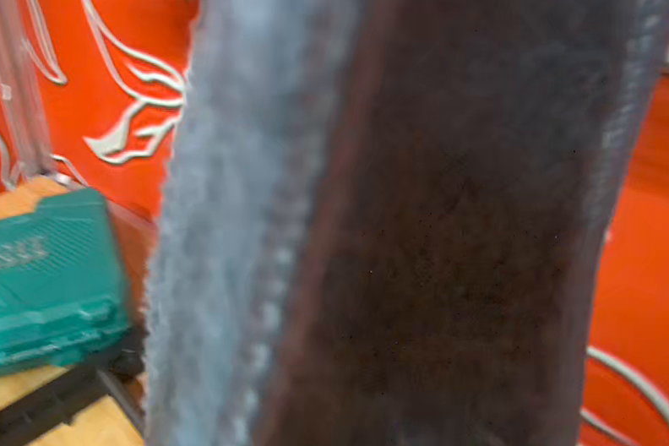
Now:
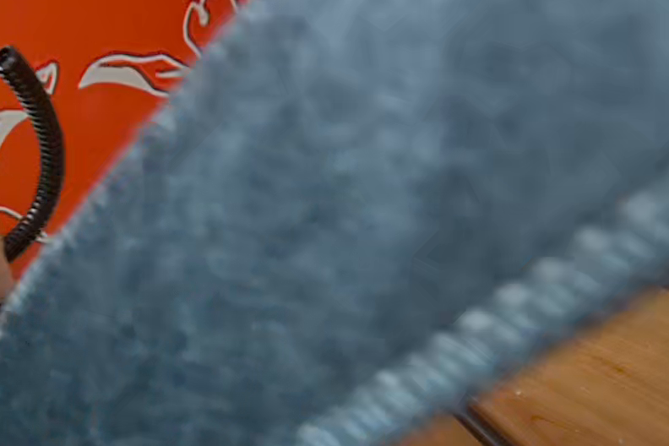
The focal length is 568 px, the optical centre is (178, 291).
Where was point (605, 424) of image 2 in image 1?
out of view
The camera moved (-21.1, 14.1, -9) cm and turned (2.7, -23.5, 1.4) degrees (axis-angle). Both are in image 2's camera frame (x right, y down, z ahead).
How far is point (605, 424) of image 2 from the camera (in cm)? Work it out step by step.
Match in image 1: out of view, so can't triangulate
Depth ≈ 36.3 cm
